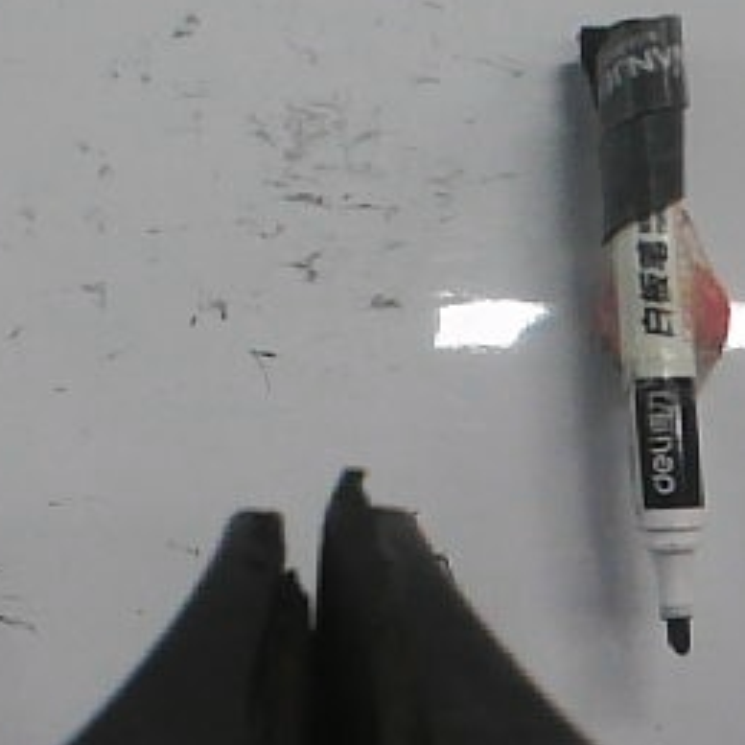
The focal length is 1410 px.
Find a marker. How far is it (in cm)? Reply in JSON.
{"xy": [634, 58], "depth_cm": 30.7}
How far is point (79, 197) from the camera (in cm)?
33.2
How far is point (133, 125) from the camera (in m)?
0.334
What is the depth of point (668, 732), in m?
0.317
